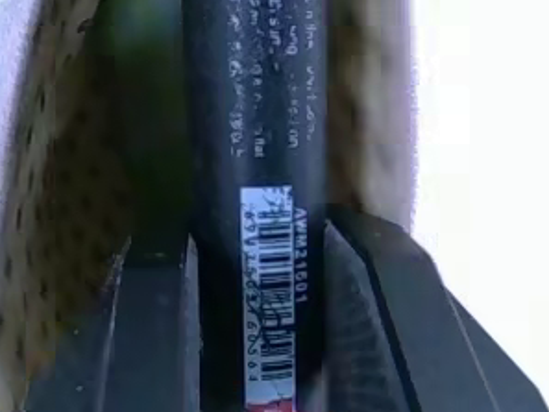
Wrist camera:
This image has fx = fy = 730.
**Question:** How far away from the viewer does the spot at pixel (91, 87) sit? Measure in inches. Tell me briefly.
**Answer:** In camera coordinates, the spot at pixel (91, 87) has a depth of 4 in.

**Question:** How far away from the viewer does the black marker seen at (252, 102) sit? Measure in inches. Tell me briefly.
**Answer:** In camera coordinates, the black marker seen at (252, 102) has a depth of 3 in.

**Question:** How far away from the viewer does the spot at pixel (429, 335) sit? Measure in inches. Tell me briefly.
**Answer:** In camera coordinates, the spot at pixel (429, 335) has a depth of 3 in.

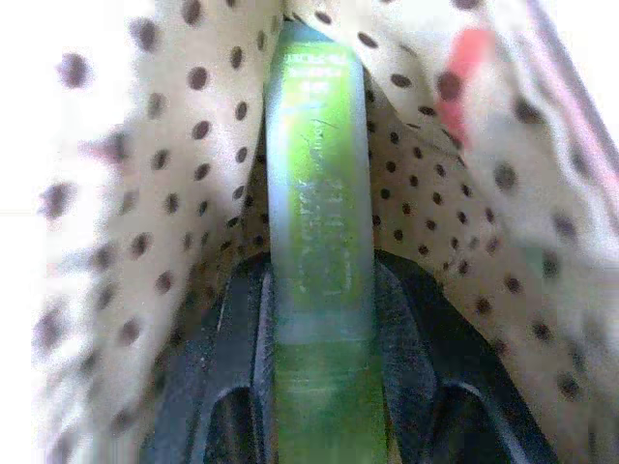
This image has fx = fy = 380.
**Question:** How far away from the viewer does the spot at pixel (452, 227) sit? Measure in inches. Tell me briefly.
**Answer:** In camera coordinates, the spot at pixel (452, 227) has a depth of 4 in.

**Question:** How far away from the viewer does the lime green marker seen at (314, 232) sit? Measure in inches. Tell me briefly.
**Answer:** In camera coordinates, the lime green marker seen at (314, 232) has a depth of 3 in.

**Question:** How far away from the viewer does the spot at pixel (162, 87) sit? Measure in inches. Tell me briefly.
**Answer:** In camera coordinates, the spot at pixel (162, 87) has a depth of 2 in.

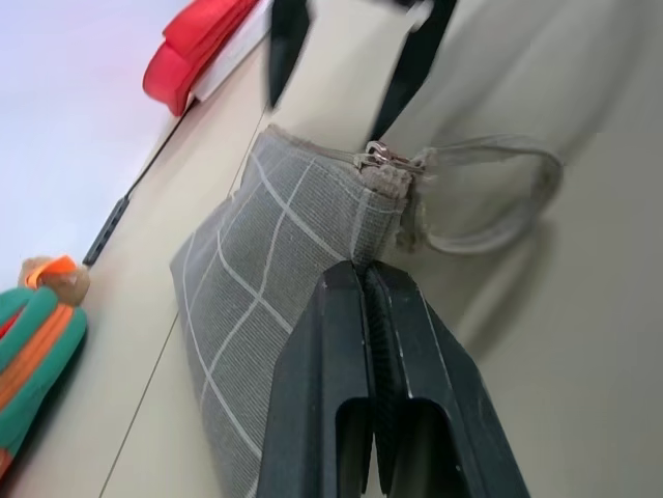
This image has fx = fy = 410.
**Question:** How far away from the viewer does the spot at pixel (293, 55) sit? Measure in inches. Tell me briefly.
**Answer:** In camera coordinates, the spot at pixel (293, 55) has a depth of 7 in.

**Question:** How far away from the viewer does the pouch seen at (269, 312) sit? Measure in inches. Tell me briefly.
**Answer:** In camera coordinates, the pouch seen at (269, 312) has a depth of 5 in.

**Question:** How far away from the viewer does the spot at pixel (321, 249) sit? Measure in inches. Tell me briefly.
**Answer:** In camera coordinates, the spot at pixel (321, 249) has a depth of 4 in.

